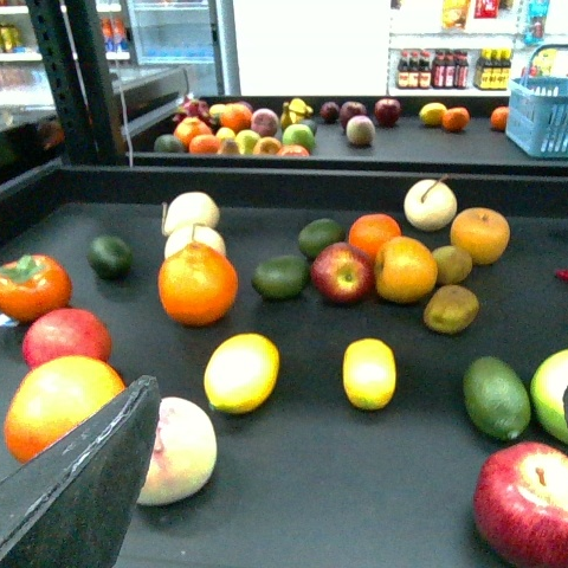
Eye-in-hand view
Distance from the fingertips to the red apple: 0.281 m.
Depth-wise, along the approach, the green avocado lies in front of the fingers by 0.257 m.
In the wrist camera image, the vertical offset of the green avocado from the gripper's pointing line is 0.239 m down.
The axial distance from the jaws to the smaller oblong yellow fruit is 0.293 m.
In the pointing direction, the distance still to close between the jaws and the lemon is 0.290 m.
The off-center distance of the smaller oblong yellow fruit from the gripper centerline is 0.041 m right.
To grasp the green avocado, the jaws have to slide right.
